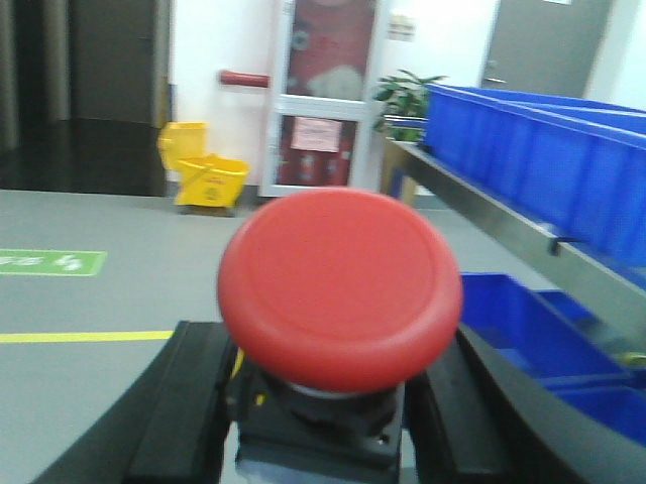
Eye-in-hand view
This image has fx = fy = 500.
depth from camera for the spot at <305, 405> 8.9 cm
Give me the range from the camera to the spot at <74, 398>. 160.0 cm
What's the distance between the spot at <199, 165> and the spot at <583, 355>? 259.8 cm
